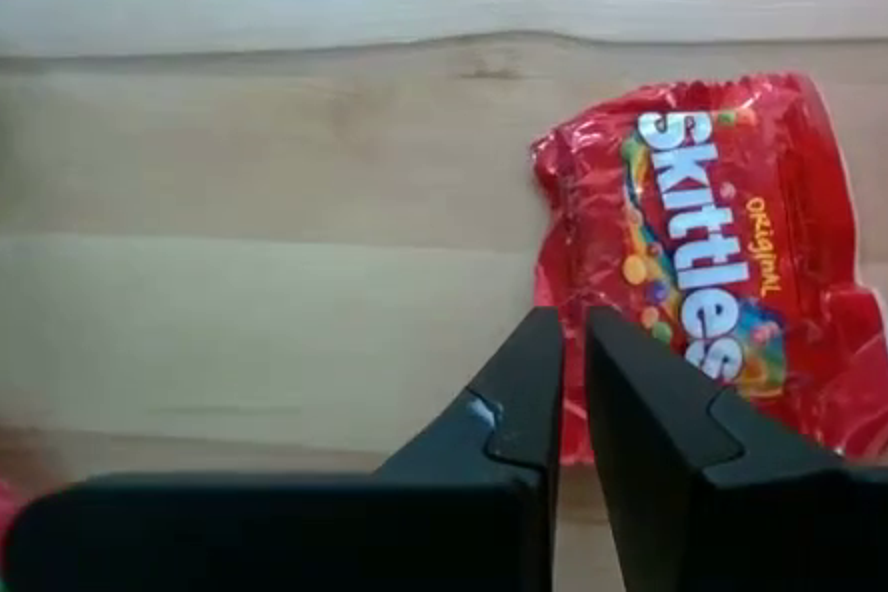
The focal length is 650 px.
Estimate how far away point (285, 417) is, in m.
0.139
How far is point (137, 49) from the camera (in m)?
0.175
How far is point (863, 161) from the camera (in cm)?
14.6
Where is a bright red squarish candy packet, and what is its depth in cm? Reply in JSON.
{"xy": [693, 173], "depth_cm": 13.5}
